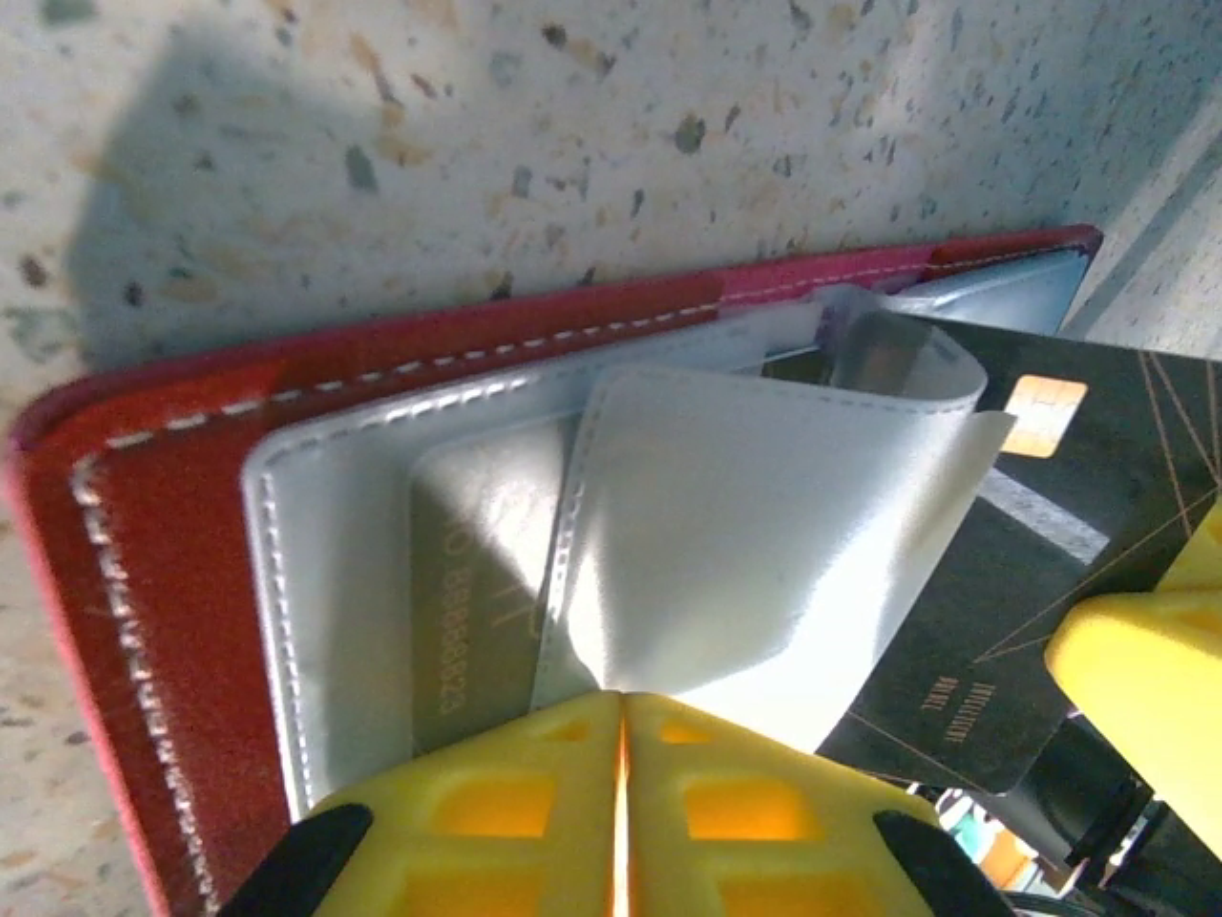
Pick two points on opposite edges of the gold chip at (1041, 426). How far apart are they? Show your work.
True size ≈ 1.1 cm
Edges: (1037, 458), (1049, 377)
Apparent size = √((1049 - 1037)² + (458 - 377)²) = 82 px
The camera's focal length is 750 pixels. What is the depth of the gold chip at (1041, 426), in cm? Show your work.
Distance = focal length · true size / apparent size = 750 · 1.1 / 82 = 10.1 cm
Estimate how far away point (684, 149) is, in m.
0.067
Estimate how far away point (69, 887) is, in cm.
6.2
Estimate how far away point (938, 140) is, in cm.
9.4
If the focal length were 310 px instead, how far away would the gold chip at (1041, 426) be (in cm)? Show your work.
Distance = focal length · true size / apparent size = 310 · 1.1 / 82 = 4.2 cm
